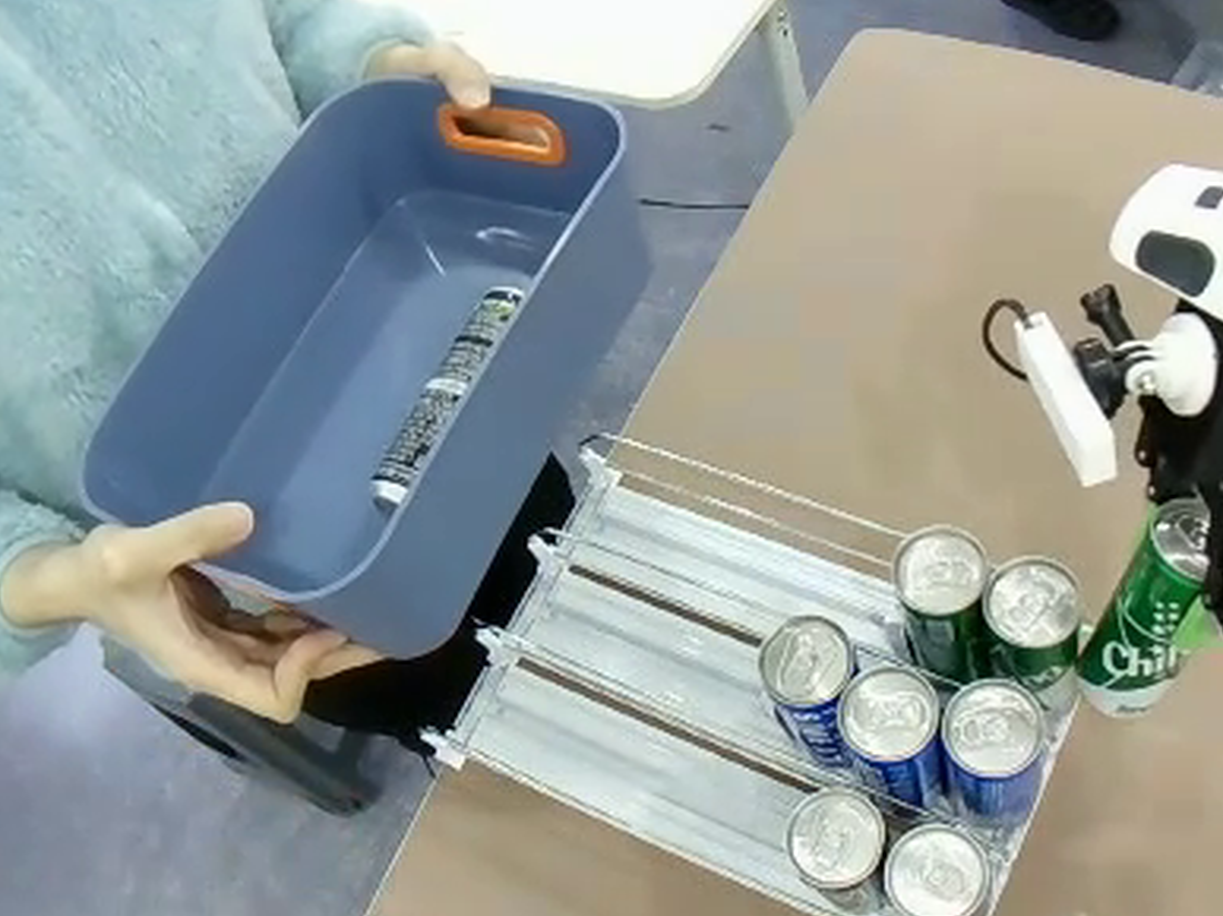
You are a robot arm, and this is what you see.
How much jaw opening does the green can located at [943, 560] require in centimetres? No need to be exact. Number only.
4

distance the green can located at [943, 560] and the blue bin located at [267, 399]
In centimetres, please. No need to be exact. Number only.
39

